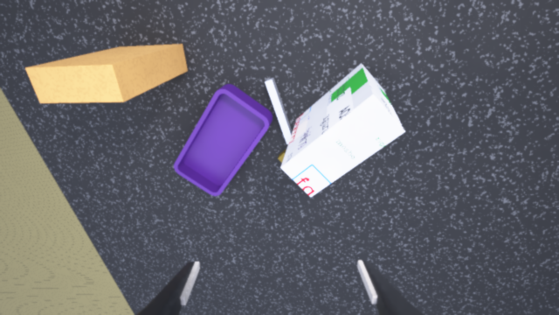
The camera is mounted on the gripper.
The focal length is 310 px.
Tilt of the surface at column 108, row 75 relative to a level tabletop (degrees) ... 1°
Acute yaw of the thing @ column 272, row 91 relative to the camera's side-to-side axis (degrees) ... 71°
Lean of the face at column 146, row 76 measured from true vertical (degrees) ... 0°
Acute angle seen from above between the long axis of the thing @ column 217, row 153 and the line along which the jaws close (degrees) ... 56°
